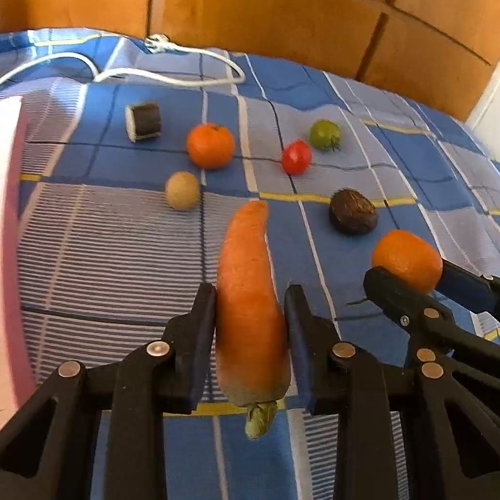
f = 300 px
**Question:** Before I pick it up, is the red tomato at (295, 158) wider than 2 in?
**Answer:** no

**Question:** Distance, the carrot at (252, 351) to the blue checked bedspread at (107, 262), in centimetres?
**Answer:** Best guess: 11.2 cm.

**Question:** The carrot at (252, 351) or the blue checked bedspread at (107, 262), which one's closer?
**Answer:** The carrot is in front.

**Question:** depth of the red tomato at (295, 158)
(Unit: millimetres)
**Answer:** It's 245 mm away.

